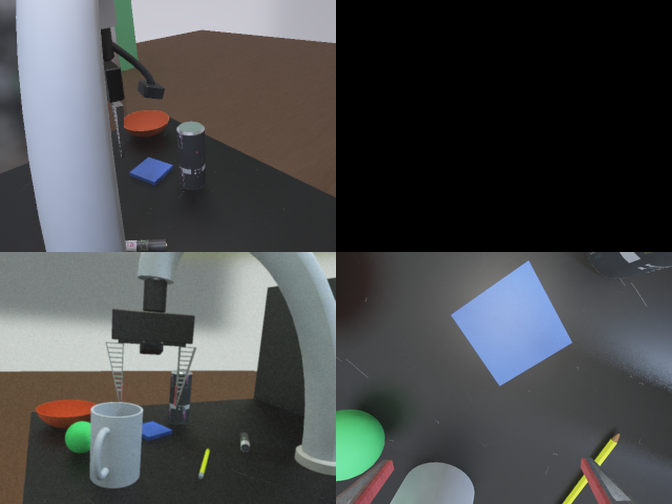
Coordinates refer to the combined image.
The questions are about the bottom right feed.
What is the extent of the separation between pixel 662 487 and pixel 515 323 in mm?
239

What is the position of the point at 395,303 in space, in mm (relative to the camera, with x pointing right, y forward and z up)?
(-87, 168, 60)

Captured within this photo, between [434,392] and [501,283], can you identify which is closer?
[501,283]

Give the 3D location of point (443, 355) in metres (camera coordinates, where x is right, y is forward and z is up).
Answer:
(-0.052, 0.181, 0.019)

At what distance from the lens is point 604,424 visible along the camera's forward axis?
0.203 meters

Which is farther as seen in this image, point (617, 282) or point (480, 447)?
point (480, 447)

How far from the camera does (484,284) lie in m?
0.163

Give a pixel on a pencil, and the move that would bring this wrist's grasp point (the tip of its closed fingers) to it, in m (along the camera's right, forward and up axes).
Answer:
(599,461), offset (0.105, 0.093, -0.036)

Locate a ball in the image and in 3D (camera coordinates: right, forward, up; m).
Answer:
[357, 442], at (-0.112, 0.159, -0.049)

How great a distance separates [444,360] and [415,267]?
75 millimetres

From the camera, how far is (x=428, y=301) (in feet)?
0.548

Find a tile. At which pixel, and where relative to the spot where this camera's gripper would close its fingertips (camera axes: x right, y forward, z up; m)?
(512, 325), offset (0.016, 0.049, 0.089)

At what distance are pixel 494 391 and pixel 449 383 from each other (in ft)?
0.135

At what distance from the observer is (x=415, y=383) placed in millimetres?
189

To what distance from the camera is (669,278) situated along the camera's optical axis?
16.1cm

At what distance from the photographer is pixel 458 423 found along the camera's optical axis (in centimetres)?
20.2

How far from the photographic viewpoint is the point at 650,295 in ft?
0.543

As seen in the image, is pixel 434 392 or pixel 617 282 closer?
pixel 617 282

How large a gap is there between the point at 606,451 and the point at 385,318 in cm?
23.5

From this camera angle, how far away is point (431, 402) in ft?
0.640
